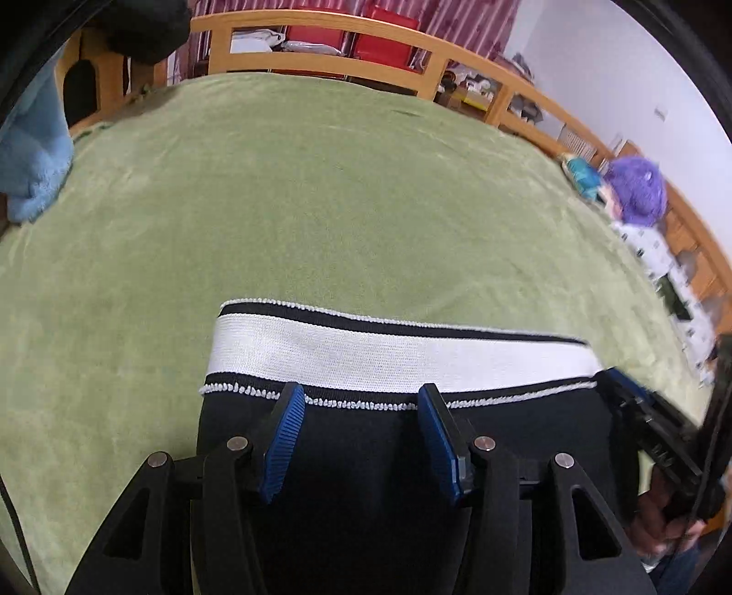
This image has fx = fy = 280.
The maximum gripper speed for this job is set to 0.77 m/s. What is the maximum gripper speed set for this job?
0.77 m/s.
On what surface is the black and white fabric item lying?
A green bed cover.
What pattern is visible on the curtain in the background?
The curtain has vertical stripes.
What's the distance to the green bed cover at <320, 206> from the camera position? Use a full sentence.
Along the camera's viewing axis, the green bed cover at <320, 206> is 26.0 cm out.
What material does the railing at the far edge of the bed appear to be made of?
Light-coloured wood.
